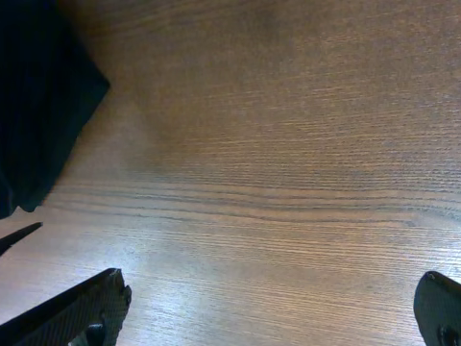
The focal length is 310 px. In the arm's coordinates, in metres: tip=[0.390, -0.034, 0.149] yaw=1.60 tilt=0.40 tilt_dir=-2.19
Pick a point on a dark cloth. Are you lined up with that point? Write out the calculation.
Dark cloth: at (37, 86)
Going straight down, the gripper lands at: (336, 180)
Offset right in the image ≈ -0.280 m
Offset up in the image ≈ 0.074 m
Image right, in the arm's axes = (cos(yaw), sin(yaw)) = (cos(1.60), sin(1.60)) = (-0.029, 1.000)
Image up, in the arm's axes = (-sin(yaw), cos(yaw)) = (-1.000, -0.029)
Move = offset right × image right + offset up × image up = -0.280 × (-0.029, 1.000) + 0.074 × (-1.000, -0.029) = (-0.066, -0.282) m
New position = tip + move = (0.390, -0.034) + (-0.066, -0.282) = (0.324, -0.316) m
Length of the move = √((-0.066)² + (-0.282)²) = 0.290 m
Lined up (within 0.02 m)? 0.290 ≥ 0.02, so no
